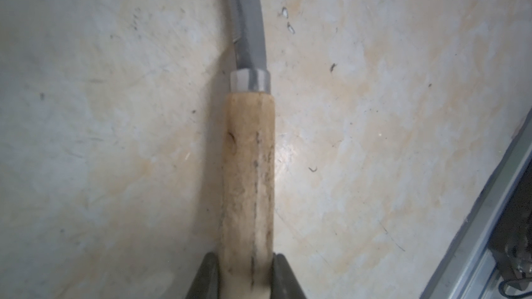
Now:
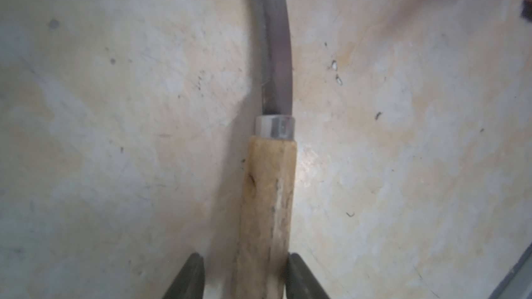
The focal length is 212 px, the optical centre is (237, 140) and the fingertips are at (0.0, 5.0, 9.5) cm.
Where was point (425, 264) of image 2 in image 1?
[389, 218]
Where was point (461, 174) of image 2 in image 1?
[414, 127]
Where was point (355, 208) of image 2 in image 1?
[317, 162]
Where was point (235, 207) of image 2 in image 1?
[188, 164]
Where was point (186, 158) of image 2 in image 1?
[125, 108]
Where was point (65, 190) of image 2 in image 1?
out of view
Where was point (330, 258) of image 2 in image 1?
[295, 216]
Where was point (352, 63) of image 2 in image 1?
[302, 12]
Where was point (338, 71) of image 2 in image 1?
[289, 19]
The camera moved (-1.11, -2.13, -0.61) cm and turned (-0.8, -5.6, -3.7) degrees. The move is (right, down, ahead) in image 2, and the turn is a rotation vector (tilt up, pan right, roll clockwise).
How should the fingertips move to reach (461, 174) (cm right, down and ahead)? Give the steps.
Same point in image 1: (414, 127)
Lens distortion: small, but non-square pixels can throw off triangulation
Depth ≈ 13.3 cm
Right of the camera ≈ 14.1 cm
Down from the camera ≈ 1.9 cm
From the fingertips = (right, down, depth) − fingertips = (14.1, 1.9, 13.3) − (0.0, 5.0, 9.5) = (14.1, -3.1, 3.8) cm
Would the fingertips close on that exact spot? no
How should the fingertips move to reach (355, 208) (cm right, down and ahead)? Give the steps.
Same point in image 1: (317, 162)
Lens distortion: small, but non-square pixels can throw off triangulation
Depth ≈ 11.4 cm
Right of the camera ≈ 6.3 cm
Down from the camera ≈ 3.4 cm
From the fingertips = (right, down, depth) − fingertips = (6.3, 3.4, 11.4) − (0.0, 5.0, 9.5) = (6.3, -1.6, 1.9) cm
Would the fingertips close on that exact spot? no
